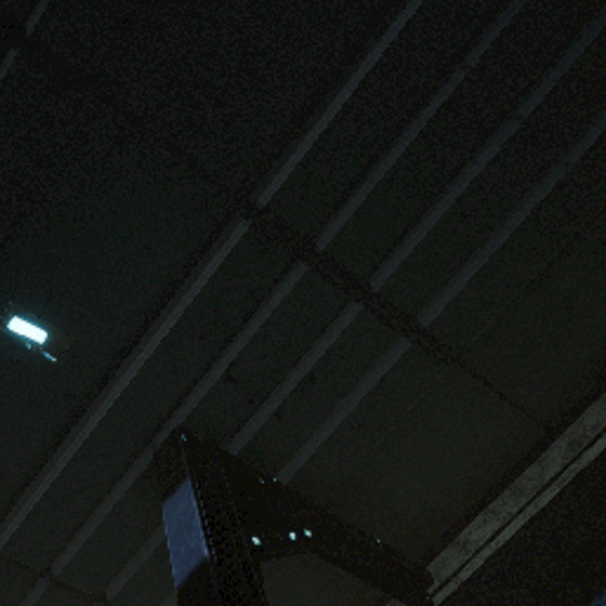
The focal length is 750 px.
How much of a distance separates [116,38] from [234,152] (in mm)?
1817

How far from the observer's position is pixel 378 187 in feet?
30.9

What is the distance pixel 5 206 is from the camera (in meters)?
8.28

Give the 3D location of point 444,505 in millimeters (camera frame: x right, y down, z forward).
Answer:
(2101, 3163, 11910)

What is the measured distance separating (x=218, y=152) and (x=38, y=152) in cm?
205

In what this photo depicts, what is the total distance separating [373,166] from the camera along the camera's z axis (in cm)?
953

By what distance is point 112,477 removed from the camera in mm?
9893

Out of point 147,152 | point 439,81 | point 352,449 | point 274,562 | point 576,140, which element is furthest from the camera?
point 274,562

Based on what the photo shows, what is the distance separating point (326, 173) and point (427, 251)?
1.72m

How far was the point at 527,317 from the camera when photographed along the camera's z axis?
11.0 metres

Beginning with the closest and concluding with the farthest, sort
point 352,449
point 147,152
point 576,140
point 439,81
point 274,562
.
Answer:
point 147,152
point 439,81
point 576,140
point 352,449
point 274,562

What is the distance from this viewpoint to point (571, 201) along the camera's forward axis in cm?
1022

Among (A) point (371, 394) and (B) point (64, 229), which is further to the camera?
(A) point (371, 394)

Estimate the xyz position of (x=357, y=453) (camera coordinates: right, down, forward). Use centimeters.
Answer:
(71, 217, 1084)

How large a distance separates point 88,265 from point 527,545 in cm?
722

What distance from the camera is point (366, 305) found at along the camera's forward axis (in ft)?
32.9

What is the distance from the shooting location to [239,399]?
9.98 m

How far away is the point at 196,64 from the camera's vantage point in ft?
28.0

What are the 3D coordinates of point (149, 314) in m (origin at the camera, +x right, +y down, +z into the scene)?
(-1.98, 0.16, 9.42)

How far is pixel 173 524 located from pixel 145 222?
359 centimetres

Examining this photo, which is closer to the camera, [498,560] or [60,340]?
[60,340]

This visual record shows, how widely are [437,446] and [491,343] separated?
1.73 meters

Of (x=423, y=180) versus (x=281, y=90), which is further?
(x=423, y=180)
